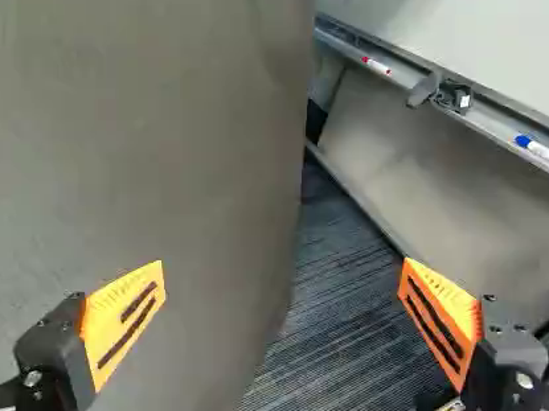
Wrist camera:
Where along the depth axis is the marker tray at (490,124), counting from the camera? (in centimeters) Leave out the unit.
69.6
Work out how far point (125,126) is from the camera's viewpoint. (in centimeters) Leave out the unit.
24.9
Quick one: depth of the door at (68,105)? (in centimeters) Leave out the unit.
20.4
